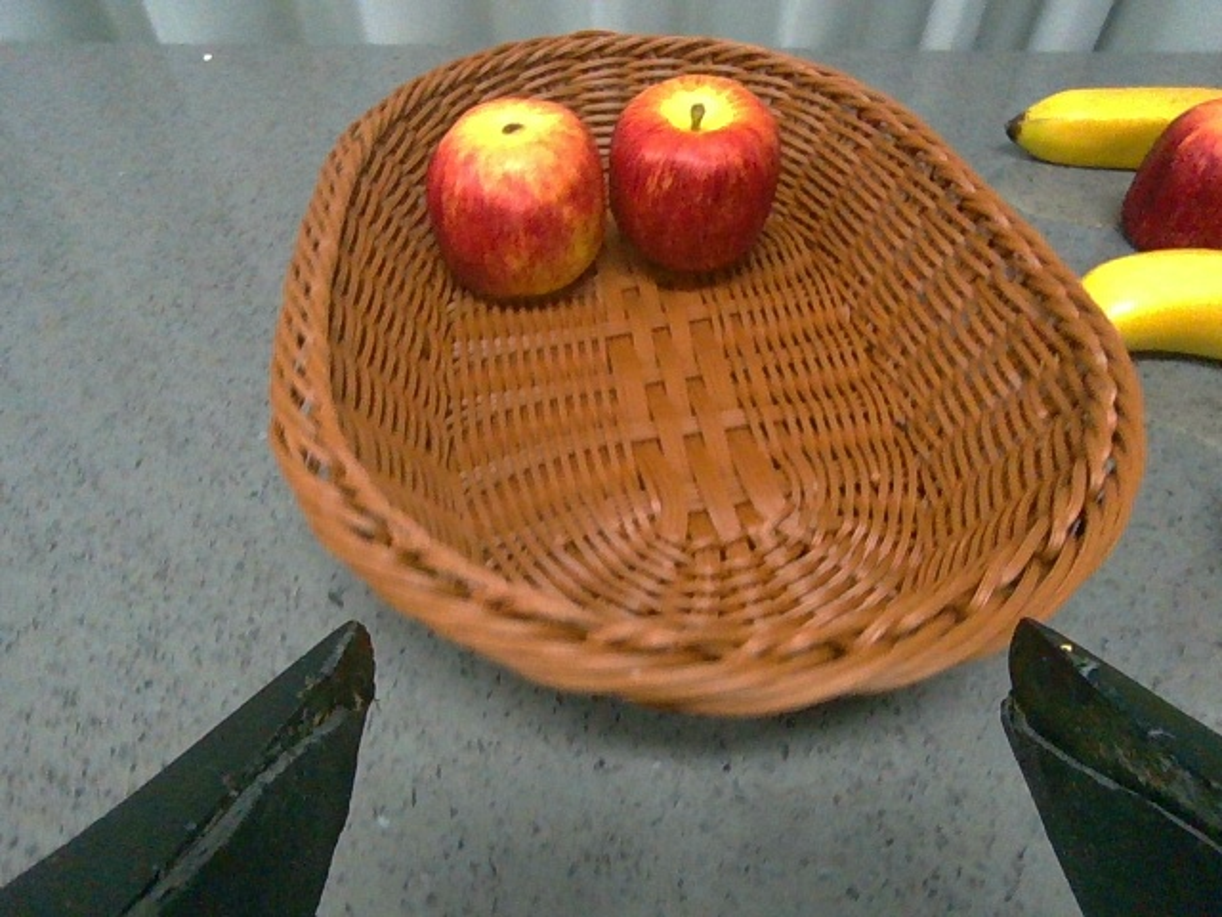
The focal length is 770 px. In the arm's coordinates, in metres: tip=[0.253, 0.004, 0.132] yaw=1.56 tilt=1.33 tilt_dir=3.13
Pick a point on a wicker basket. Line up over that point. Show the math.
Wicker basket: at (787, 482)
Where the gripper would land: (643, 898)
Error right in the picture ≈ 0.049 m
Error up in the picture ≈ 0.118 m
Picture right, in the arm's axes = (cos(yaw), sin(yaw)) = (cos(1.56), sin(1.56)) = (0.011, 1.000)
Picture up, in the arm's axes = (-sin(yaw), cos(yaw)) = (-1.000, 0.011)
Move = error right × picture right + error up × picture up = 0.049 × (0.011, 1.000) + 0.118 × (-1.000, 0.011) = (-0.117, 0.050) m
Target = tip + move = (0.253, 0.004) + (-0.117, 0.050) = (0.136, 0.054) m
Length of the move = √((-0.117)² + 0.050²) = 0.127 m
Lined up before the move (within 0.02 m)? 0.127 ≥ 0.02, so no
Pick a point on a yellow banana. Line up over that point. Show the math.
Yellow banana: at (1159, 297)
Where the gripper would land: (643, 898)
Error right in the picture ≈ 0.202 m
Error up in the picture ≈ 0.198 m
Picture right, in the arm's axes = (cos(yaw), sin(yaw)) = (cos(1.56), sin(1.56)) = (0.011, 1.000)
Picture up, in the arm's axes = (-sin(yaw), cos(yaw)) = (-1.000, 0.011)
Move = error right × picture right + error up × picture up = 0.202 × (0.011, 1.000) + 0.198 × (-1.000, 0.011) = (-0.196, 0.204) m
Target = tip + move = (0.253, 0.004) + (-0.196, 0.204) = (0.057, 0.208) m
Length of the move = √((-0.196)² + 0.204²) = 0.283 m
Lined up before the move (within 0.02 m)? 0.283 ≥ 0.02, so no
